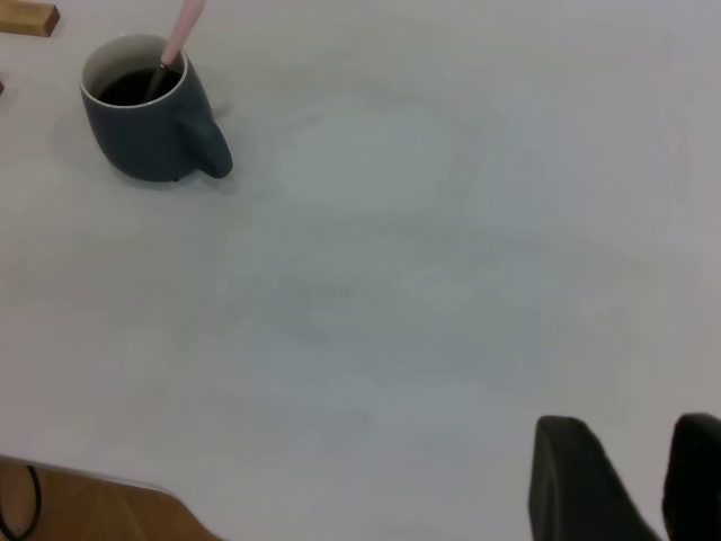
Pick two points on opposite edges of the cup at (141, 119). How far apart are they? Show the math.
True size ≈ 9.1 cm
Edge pixels: (96, 138), (205, 93)
Size in the image = √((205 - 96)² + (138 - 93)²) = 118 px
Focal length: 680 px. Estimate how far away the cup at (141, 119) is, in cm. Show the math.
Depth = focal length × true size / size in the image = 680 × 9.1 / 118 = 52.4 cm
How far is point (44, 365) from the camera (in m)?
0.50
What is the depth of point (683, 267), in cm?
55.1
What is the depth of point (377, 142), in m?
0.61
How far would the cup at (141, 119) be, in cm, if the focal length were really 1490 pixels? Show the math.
Depth = focal length × true size / size in the image = 1490 × 9.1 / 118 = 114.9 cm
